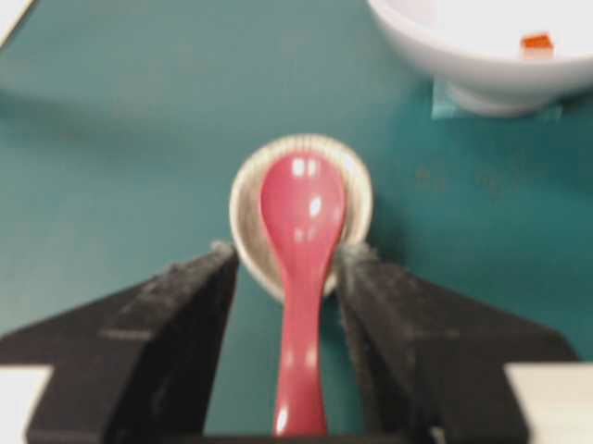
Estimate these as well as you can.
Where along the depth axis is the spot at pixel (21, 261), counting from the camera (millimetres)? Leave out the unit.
301
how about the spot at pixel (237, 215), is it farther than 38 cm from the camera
no
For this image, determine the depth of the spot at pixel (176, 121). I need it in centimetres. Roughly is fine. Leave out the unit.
36
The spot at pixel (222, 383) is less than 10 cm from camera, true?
no
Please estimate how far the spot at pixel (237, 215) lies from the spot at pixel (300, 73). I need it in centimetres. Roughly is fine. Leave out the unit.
14
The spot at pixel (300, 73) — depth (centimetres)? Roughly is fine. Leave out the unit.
37
